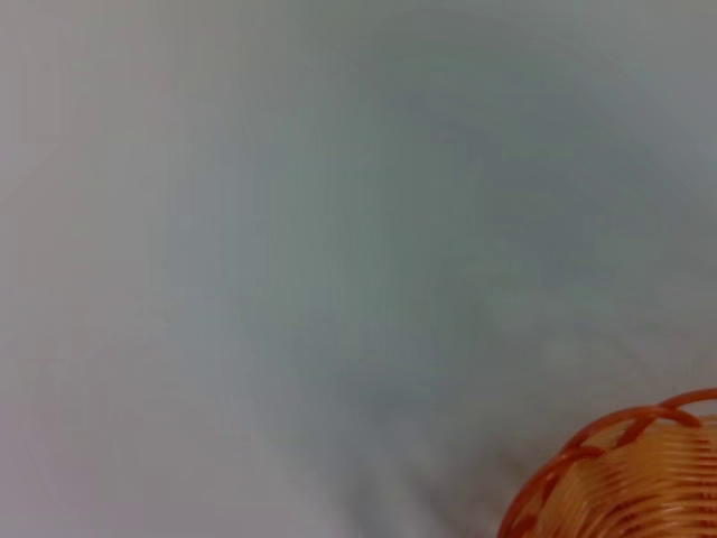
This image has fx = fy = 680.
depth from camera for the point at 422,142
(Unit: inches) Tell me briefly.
The camera is 11 in from the point at 422,142.

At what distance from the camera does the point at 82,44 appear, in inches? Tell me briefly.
Depth: 11 in.

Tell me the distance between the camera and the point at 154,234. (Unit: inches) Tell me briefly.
The depth is 10 in.

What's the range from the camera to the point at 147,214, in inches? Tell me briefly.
Its depth is about 10 in.

